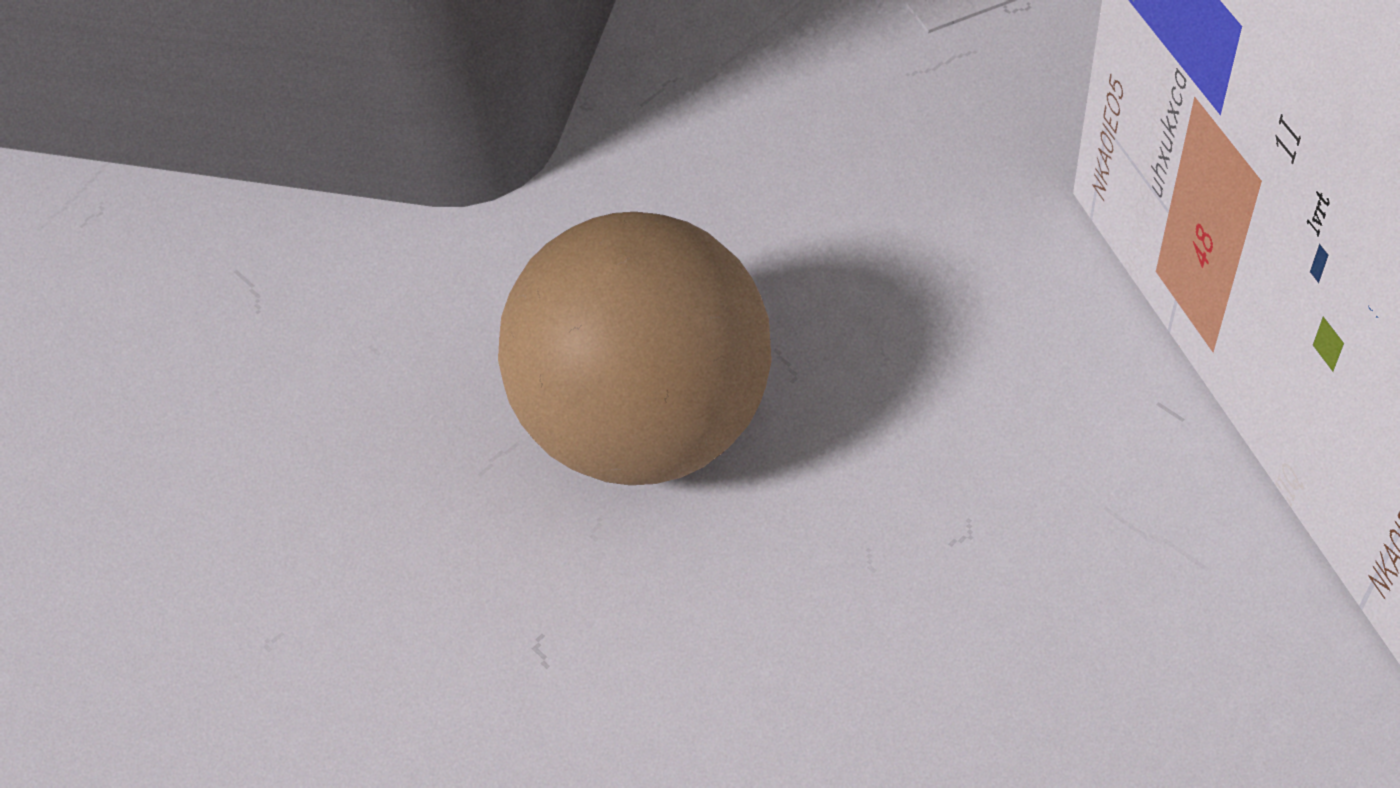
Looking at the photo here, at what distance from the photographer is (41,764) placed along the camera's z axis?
25.2cm

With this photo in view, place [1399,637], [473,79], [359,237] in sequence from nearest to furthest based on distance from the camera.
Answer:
[1399,637], [473,79], [359,237]

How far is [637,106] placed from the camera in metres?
0.325

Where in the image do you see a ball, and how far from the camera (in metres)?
(634,348), 0.241 metres

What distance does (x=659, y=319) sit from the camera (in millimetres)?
242

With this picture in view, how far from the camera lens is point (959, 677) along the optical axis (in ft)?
0.816

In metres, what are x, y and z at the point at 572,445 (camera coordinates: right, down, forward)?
(-0.019, 0.008, 0.250)

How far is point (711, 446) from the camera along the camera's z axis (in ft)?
0.830

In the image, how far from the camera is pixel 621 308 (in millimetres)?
242

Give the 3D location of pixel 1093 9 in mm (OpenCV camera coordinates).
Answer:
(78, -76, 331)

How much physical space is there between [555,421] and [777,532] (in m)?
0.042

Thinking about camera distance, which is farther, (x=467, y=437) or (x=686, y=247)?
(x=467, y=437)

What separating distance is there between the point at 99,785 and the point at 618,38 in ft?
0.566

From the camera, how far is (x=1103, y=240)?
0.296 meters

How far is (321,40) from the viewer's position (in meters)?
0.283

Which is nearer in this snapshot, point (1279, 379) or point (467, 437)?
point (1279, 379)

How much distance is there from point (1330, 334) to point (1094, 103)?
0.219 feet

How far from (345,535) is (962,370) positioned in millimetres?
106
